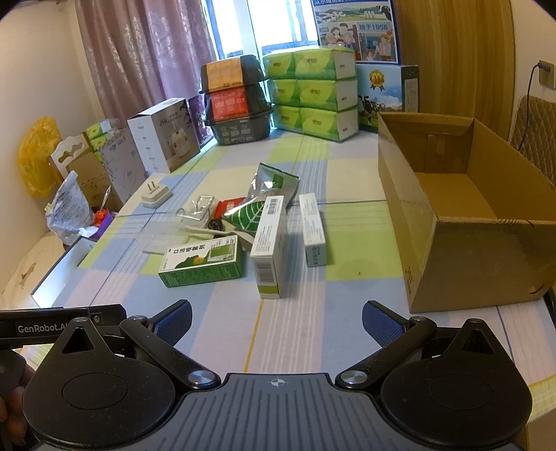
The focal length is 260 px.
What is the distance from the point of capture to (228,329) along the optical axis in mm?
290

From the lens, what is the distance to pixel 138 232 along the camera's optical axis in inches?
19.17

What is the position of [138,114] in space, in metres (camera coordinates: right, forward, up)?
(-0.381, 0.591, 0.349)

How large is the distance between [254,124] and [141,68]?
4.431 ft

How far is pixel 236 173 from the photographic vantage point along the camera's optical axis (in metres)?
0.596

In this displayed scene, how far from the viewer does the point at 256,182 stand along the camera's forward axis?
47.5cm

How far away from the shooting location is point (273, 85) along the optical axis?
2.247 ft

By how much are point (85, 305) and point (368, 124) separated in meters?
0.796

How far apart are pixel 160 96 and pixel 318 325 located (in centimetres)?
180.4

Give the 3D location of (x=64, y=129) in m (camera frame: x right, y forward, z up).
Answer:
(-1.576, 1.333, 0.829)

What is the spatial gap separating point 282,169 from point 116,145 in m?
1.119

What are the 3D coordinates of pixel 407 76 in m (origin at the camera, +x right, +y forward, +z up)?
(0.333, 0.506, 0.417)

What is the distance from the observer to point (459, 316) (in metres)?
0.238

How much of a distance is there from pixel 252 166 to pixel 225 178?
0.245ft

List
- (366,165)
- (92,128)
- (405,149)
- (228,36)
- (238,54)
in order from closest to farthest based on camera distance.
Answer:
1. (405,149)
2. (366,165)
3. (92,128)
4. (228,36)
5. (238,54)

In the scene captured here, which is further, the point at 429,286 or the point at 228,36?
the point at 228,36

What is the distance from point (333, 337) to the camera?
0.856 feet

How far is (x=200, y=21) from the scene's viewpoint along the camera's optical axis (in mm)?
1127

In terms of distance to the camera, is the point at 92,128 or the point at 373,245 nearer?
the point at 373,245

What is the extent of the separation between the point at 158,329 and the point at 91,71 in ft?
7.501

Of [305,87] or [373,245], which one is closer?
[373,245]

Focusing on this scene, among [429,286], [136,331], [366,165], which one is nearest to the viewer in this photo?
[136,331]

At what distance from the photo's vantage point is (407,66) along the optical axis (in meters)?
0.494
